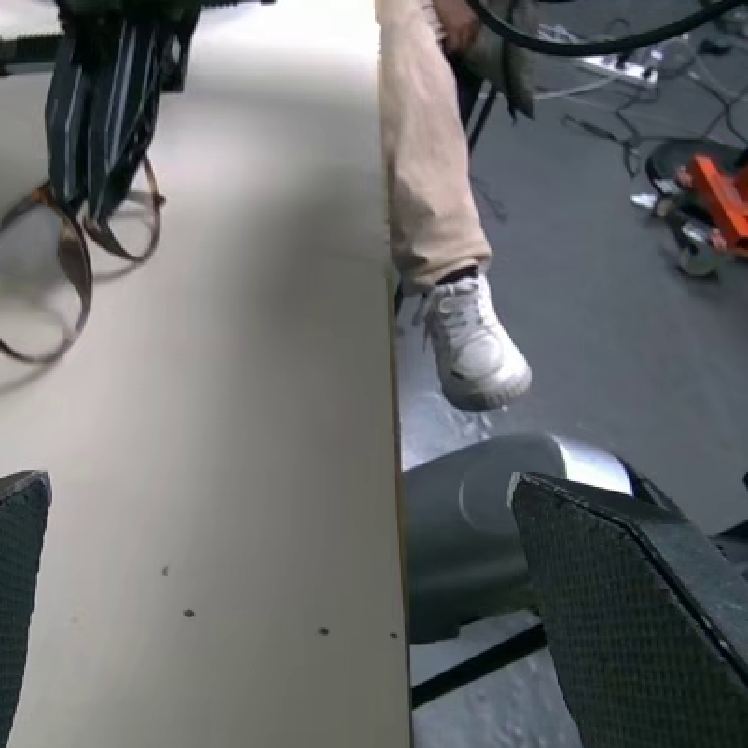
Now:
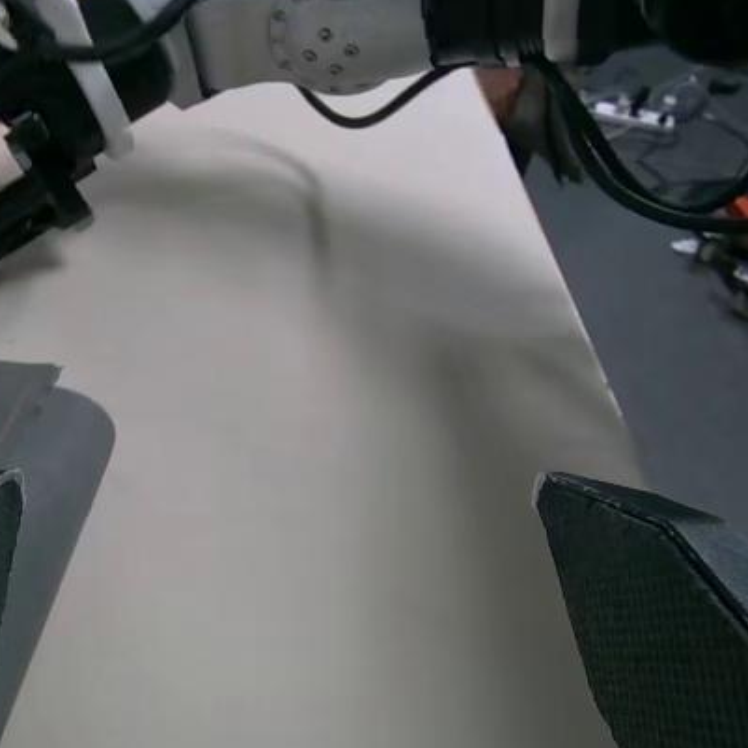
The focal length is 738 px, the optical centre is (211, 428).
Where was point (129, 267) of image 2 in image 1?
[15, 97]
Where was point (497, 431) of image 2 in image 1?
[287, 242]
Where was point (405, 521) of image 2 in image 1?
[187, 292]
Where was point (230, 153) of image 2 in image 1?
hidden
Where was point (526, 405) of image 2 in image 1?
[320, 227]
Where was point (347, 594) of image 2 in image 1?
[123, 333]
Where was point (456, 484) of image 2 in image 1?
[238, 272]
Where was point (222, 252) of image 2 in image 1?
hidden
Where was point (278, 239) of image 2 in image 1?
hidden
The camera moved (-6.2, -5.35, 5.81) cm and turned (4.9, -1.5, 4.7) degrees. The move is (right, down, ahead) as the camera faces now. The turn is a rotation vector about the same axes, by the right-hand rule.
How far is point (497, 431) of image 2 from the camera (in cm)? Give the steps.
In image 1: (287, 242)
Lens distortion: small
Without the rotation = (287, 242) rotated by (-4.9, 1.5, -4.7) degrees = (292, 301)
Disparity in x = 292 - 497 = -205 px
Pixels from centre = 292 - 211 = 81 px
Depth = (focal length × move right - pixels from centre × move ahead) / disparity = (738 × (-6.2) - 81 × 5.81) / (-205) = (-4575.6 - 470.61) / (-205) = -5046.21 / (-205) = 24.6 cm
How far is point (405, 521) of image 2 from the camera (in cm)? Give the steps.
In image 1: (187, 292)
Lens distortion: small
Without the rotation = (187, 292) rotated by (-4.9, 1.5, -4.7) degrees = (198, 358)
Disparity in x = 198 - 405 = -207 px
Pixels from centre = 198 - 211 = -13 px
Depth = (focal length × move right - pixels from centre × move ahead) / disparity = (738 × (-6.2) - (-13) × 5.81) / (-207) = (-4575.6 - (-75.53)) / (-207) = -4500.07 / (-207) = 21.7 cm
